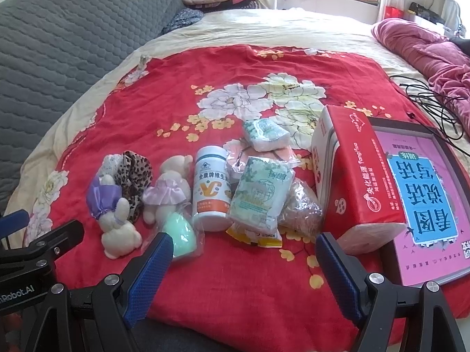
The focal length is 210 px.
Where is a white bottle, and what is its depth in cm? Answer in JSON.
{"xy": [211, 185], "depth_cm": 25.1}
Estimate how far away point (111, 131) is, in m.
0.40
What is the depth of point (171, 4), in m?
1.14
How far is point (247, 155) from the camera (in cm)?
30.2
